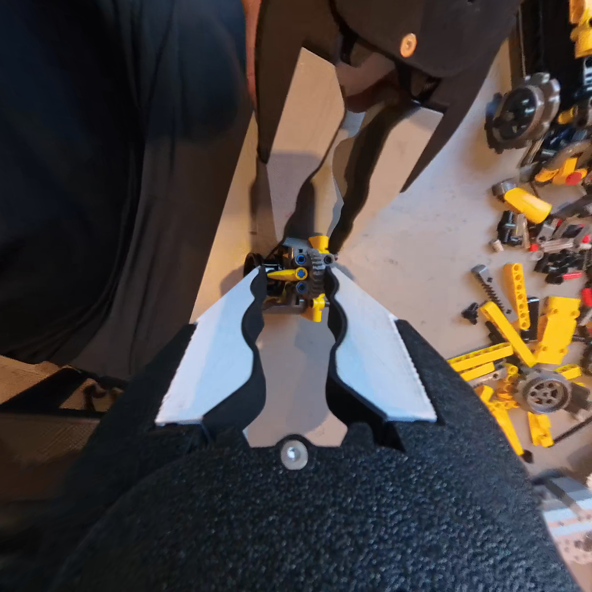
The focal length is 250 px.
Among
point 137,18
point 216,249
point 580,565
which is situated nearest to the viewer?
point 216,249

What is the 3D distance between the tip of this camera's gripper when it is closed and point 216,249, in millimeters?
71

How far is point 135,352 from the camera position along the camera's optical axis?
0.919ft

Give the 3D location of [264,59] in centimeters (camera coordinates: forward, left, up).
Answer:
(8.6, 1.1, 8.2)

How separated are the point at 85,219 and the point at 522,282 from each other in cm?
35.4

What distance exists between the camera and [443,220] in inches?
7.55

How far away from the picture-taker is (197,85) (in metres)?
0.247

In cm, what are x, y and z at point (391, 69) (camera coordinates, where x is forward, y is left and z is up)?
(11.5, -4.4, 10.5)

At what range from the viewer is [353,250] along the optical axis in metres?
0.192

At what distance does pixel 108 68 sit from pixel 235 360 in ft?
1.010

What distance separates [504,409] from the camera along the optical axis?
21.1cm

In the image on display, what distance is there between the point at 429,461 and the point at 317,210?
6.54 inches

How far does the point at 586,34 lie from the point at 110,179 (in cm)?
33.8

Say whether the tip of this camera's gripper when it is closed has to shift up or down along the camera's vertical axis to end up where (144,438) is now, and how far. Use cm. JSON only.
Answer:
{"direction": "down", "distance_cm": 4.7}

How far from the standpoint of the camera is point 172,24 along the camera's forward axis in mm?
240

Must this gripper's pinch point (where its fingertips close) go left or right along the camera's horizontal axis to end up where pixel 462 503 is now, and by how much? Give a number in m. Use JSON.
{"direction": "right", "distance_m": 0.031}

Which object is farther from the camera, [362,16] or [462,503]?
[362,16]

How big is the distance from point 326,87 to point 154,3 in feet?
0.940

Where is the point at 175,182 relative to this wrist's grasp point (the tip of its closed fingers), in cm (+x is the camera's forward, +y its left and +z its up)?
(10.2, 12.4, 10.3)

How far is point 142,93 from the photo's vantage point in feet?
0.790

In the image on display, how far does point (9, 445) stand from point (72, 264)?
7.66 inches

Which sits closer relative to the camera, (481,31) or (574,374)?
(481,31)

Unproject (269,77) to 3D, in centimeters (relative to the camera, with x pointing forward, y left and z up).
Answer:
(9.0, 1.0, 7.9)

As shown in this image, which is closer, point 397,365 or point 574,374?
point 397,365

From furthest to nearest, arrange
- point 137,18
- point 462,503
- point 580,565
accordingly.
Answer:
point 580,565, point 137,18, point 462,503

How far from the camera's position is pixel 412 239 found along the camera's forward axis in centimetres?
19.3

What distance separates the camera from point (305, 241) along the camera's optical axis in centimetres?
16.9
